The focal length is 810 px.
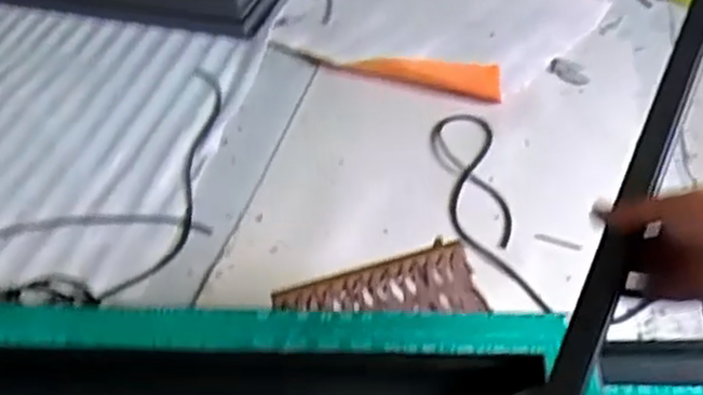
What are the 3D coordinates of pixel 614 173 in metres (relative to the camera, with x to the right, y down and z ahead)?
(0.635, -0.058, 1.908)

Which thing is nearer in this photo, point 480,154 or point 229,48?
point 480,154

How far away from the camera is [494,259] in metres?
1.65

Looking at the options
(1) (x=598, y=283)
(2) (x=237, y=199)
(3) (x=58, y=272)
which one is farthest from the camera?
(2) (x=237, y=199)

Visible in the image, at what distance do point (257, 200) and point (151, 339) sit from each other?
118.7 cm

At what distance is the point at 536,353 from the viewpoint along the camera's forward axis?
0.69 metres

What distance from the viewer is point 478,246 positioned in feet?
5.49

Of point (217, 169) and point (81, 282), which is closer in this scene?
point (81, 282)

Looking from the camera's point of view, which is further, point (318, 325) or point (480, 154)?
point (480, 154)

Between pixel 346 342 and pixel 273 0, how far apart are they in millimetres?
1931

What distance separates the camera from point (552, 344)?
688mm

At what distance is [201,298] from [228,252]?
202 mm

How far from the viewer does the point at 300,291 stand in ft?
4.18

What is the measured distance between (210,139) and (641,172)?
1542 mm

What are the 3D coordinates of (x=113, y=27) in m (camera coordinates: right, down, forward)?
(-0.707, -0.508, 2.452)

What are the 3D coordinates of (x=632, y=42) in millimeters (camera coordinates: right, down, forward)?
(822, -454, 2315)

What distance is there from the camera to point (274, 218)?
187.1 centimetres

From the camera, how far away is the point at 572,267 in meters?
1.67

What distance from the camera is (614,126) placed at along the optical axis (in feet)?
6.62

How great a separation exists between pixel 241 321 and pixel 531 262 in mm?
1063

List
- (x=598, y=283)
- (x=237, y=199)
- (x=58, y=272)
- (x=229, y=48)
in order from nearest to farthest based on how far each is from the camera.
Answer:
1. (x=598, y=283)
2. (x=58, y=272)
3. (x=237, y=199)
4. (x=229, y=48)

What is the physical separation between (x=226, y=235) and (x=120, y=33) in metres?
0.96

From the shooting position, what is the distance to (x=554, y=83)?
2154 mm
